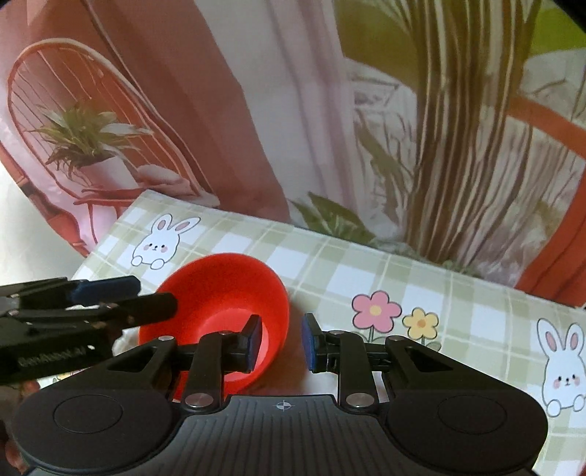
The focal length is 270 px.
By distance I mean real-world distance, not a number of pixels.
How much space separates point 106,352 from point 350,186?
24.6 centimetres

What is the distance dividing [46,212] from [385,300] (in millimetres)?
931

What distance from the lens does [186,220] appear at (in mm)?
351

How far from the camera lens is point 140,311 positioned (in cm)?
16.2

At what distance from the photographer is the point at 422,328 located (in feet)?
0.655

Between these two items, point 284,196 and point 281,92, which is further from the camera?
point 284,196

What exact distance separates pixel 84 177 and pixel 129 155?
0.192 m

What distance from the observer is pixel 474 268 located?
9.75 inches

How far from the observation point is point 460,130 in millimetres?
150

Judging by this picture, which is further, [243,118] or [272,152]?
[272,152]

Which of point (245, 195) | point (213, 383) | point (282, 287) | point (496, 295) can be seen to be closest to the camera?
point (213, 383)

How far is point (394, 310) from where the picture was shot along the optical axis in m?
0.216

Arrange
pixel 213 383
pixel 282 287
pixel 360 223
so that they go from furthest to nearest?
pixel 360 223 > pixel 282 287 > pixel 213 383

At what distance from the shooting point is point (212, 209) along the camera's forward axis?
0.365 meters

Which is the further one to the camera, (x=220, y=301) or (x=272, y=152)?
(x=272, y=152)

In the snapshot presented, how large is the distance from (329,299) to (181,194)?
297 millimetres

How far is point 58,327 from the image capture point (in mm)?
103

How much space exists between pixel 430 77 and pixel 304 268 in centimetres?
19.8

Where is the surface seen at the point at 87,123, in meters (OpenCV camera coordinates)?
(-0.282, -0.194, 0.295)

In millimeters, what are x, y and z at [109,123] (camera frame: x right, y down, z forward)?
(-230, -180, 288)

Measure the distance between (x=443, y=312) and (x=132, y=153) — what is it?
43.8cm

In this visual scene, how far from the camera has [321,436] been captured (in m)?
0.047

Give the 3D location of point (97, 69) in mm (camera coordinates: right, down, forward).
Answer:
(-205, -209, 203)
